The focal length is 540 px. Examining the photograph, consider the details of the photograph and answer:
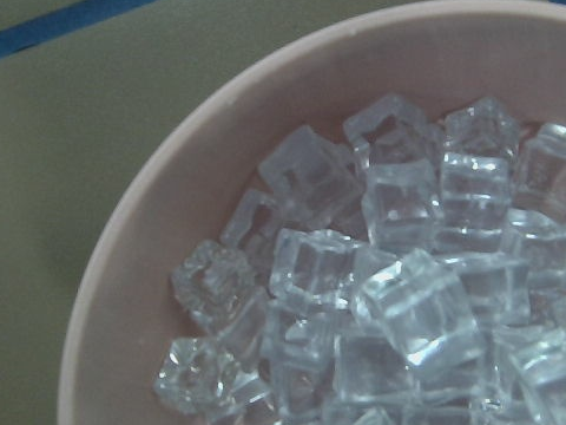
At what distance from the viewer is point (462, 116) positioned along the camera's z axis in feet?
0.571

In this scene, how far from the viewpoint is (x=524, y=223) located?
0.167 m

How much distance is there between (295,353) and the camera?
0.577 feet

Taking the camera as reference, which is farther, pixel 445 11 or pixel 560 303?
pixel 560 303

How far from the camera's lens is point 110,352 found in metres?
0.143

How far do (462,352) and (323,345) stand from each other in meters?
0.048

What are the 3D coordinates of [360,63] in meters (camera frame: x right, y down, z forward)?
(0.020, -0.039, 0.142)

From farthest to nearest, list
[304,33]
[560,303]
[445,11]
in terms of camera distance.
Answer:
[304,33]
[560,303]
[445,11]

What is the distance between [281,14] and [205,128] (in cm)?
11.1

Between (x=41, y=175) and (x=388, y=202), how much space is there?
0.144 meters

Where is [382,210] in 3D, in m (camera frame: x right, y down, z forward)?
(0.031, -0.001, 0.166)

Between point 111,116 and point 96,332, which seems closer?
point 96,332

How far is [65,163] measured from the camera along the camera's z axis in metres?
0.226

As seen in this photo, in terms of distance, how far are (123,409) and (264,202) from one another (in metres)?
0.074

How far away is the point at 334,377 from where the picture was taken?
169mm

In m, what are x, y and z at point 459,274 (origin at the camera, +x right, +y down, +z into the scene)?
(0.054, 0.019, 0.165)

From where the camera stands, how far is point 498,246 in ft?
0.550

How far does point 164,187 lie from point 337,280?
0.064 m

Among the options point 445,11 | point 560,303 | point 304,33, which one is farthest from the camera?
point 304,33

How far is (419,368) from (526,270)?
0.182ft

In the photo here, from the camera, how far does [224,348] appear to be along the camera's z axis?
17.9 cm

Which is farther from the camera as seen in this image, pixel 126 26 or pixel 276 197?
pixel 126 26

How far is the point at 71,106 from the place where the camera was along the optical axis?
0.737ft
